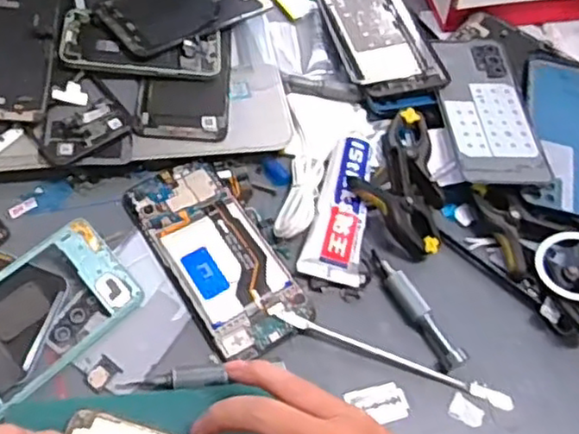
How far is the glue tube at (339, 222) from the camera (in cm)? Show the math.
Opposite edges: (363, 139), (326, 282)
Actual span across the view ≈ 11.0 cm
Span in pixels = √((363 − 326)² + (282 − 139)²) = 148 px
Focal length ≈ 670 px
Depth = focal length × actual span ÷ span in pixels = 670 × 11.0 ÷ 148 = 49.8 cm
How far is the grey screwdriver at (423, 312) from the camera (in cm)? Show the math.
Opposite edges: (379, 261), (458, 368)
Actual span across the view ≈ 9.2 cm
Span in pixels = √((458 − 379)² + (368 − 261)²) = 133 px
Depth = focal length × actual span ÷ span in pixels = 670 × 9.2 ÷ 133 = 46.3 cm
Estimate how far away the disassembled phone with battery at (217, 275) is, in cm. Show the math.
Opposite edges: (158, 173), (270, 351)
Actual span across the view ≈ 15.1 cm
Span in pixels = √((270 − 158)² + (351 − 173)²) = 210 px
Depth = focal length × actual span ÷ span in pixels = 670 × 15.1 ÷ 210 = 48.2 cm
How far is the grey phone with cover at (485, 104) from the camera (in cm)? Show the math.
Opposite edges: (454, 40), (511, 185)
Actual span across the view ≈ 13.0 cm
Span in pixels = √((511 − 454)² + (185 − 40)²) = 156 px
Depth = focal length × actual span ÷ span in pixels = 670 × 13.0 ÷ 156 = 55.8 cm
